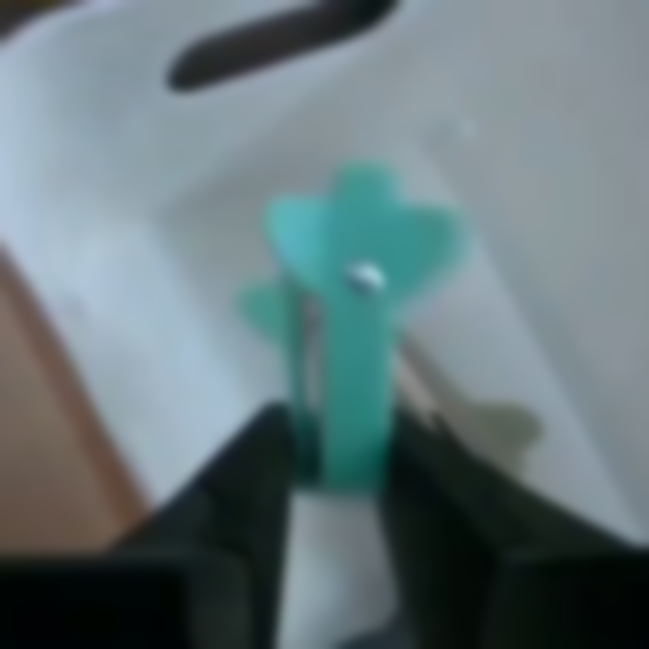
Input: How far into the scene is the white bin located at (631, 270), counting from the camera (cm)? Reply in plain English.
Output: The white bin located at (631, 270) has a depth from the camera of 14.5cm.
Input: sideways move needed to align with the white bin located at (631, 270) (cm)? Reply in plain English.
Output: The left/right gap between the gripper fingers and the white bin located at (631, 270) measures 7.6cm to the right.
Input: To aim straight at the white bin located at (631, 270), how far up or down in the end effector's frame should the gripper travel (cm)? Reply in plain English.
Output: From the hand camera's perspective, the white bin located at (631, 270) is offset from the gripper centerline by 1.7cm up.
